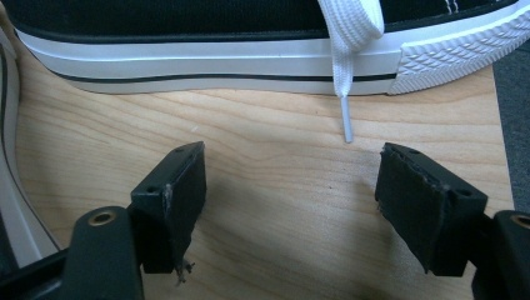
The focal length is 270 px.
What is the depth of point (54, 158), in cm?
11.8
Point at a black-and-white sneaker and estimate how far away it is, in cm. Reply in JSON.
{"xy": [136, 46], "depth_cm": 10.6}
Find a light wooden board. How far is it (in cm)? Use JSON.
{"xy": [296, 240], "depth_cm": 10.2}
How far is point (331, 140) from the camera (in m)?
0.120
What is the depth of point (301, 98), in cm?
13.2
